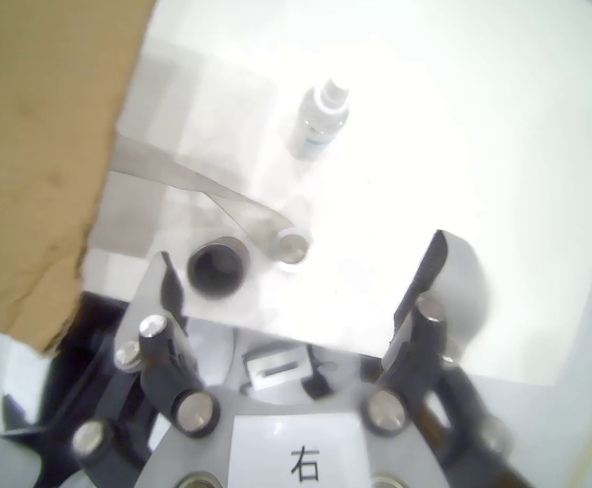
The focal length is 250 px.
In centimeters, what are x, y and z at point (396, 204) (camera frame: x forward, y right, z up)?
(30.7, 12.1, 4.7)

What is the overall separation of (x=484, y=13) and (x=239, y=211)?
40.4cm

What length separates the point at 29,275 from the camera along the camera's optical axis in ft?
0.388

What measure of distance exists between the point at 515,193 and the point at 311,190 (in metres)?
0.280

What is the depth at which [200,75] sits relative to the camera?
26.4 centimetres

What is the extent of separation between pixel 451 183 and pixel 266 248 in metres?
0.246

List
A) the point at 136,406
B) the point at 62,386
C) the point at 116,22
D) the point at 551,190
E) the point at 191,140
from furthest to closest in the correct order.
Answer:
the point at 62,386 > the point at 551,190 > the point at 191,140 > the point at 116,22 > the point at 136,406

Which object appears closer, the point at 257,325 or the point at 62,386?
the point at 257,325

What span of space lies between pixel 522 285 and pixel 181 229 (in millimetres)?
460

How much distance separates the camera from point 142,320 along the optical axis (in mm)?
84

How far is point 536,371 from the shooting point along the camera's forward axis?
363 millimetres

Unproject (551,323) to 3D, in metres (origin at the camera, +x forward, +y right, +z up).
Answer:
(0.357, 0.389, -0.122)

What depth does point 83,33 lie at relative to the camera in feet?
0.347

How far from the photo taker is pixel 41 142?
11.0cm

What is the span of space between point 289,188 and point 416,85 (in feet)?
0.651

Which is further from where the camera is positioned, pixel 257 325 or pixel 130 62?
pixel 257 325

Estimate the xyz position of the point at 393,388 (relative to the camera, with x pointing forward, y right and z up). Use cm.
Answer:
(6.3, 2.5, -3.7)

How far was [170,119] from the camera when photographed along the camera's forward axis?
265 mm

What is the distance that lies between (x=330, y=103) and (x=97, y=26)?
13.6 cm

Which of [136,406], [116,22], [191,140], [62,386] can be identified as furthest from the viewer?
[62,386]

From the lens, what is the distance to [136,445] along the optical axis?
6.9 cm

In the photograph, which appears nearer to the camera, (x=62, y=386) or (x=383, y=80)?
(x=383, y=80)

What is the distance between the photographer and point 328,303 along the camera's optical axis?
0.309 metres
